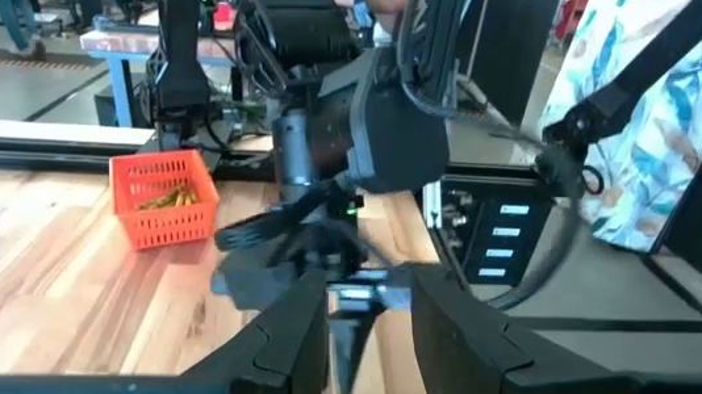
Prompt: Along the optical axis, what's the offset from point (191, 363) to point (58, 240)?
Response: approximately 12.1 cm

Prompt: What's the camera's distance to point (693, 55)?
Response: approximately 179.9 cm

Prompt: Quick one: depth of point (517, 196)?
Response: approximately 68.5 cm

